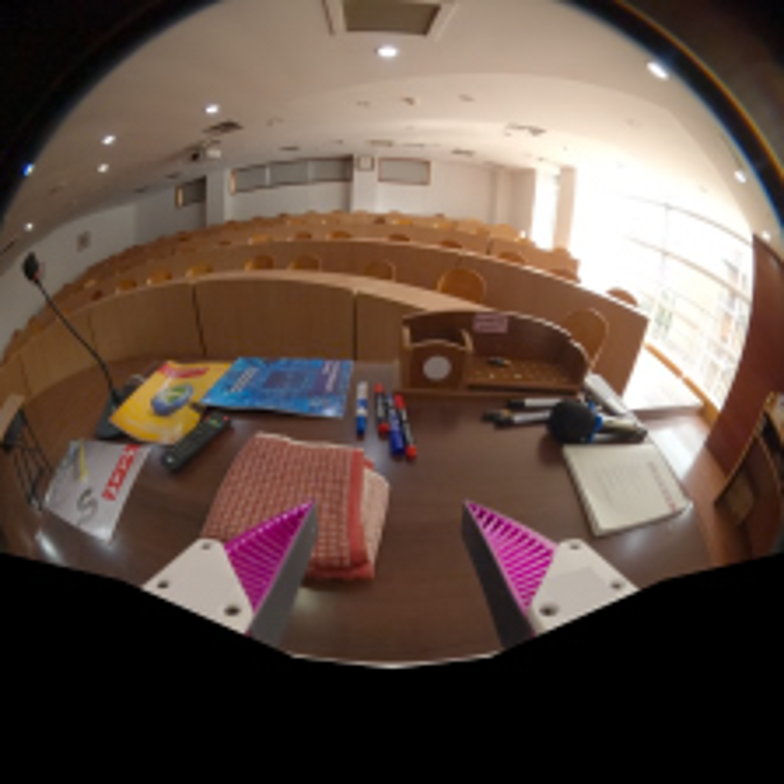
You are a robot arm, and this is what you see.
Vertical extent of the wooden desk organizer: 11.9 centimetres.
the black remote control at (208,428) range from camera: 43.9 centimetres.
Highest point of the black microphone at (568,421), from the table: 5.9 centimetres.
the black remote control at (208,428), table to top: 2.5 centimetres.
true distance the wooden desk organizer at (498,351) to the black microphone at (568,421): 23.7 centimetres.
